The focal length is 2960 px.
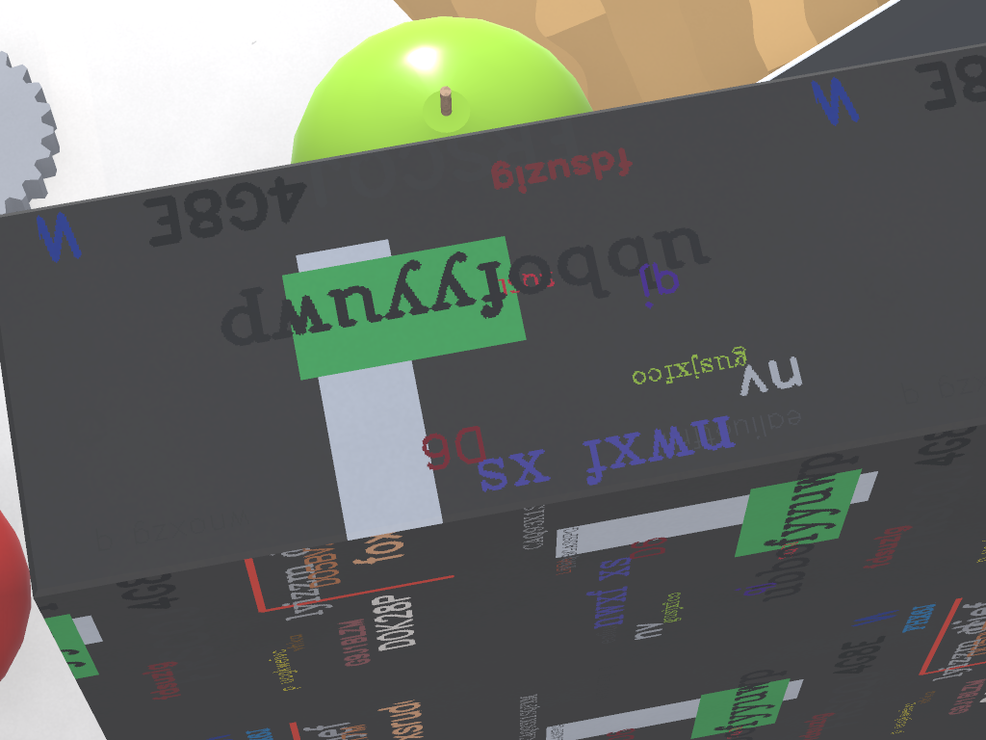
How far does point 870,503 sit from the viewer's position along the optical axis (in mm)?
428

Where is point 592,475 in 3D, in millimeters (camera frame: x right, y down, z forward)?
(14, 14, 401)

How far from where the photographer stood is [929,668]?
0.529 meters

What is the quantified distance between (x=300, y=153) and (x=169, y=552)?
0.992 feet

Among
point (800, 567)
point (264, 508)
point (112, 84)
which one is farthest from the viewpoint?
point (112, 84)

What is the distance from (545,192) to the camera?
0.416 m

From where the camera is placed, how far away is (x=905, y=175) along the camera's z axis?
1.366 feet

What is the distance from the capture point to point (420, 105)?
0.673 meters

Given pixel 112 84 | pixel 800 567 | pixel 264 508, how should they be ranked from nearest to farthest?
pixel 264 508, pixel 800 567, pixel 112 84

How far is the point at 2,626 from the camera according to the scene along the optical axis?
2.166ft

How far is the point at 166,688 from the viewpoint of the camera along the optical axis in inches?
17.63

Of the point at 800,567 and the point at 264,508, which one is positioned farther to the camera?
the point at 800,567

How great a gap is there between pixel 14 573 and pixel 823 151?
30.2cm

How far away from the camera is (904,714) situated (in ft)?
1.834

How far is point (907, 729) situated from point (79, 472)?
22.6 cm

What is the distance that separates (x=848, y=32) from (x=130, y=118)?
18.3 cm

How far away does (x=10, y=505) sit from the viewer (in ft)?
2.336

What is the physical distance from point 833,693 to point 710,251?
0.475ft

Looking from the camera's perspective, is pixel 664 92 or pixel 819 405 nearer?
pixel 819 405

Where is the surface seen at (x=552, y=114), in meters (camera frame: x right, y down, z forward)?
(0.014, -0.059, 0.679)

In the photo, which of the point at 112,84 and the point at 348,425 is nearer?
the point at 348,425

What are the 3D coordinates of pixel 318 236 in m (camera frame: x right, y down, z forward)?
(-0.024, -0.019, 0.413)

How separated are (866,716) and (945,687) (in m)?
0.018
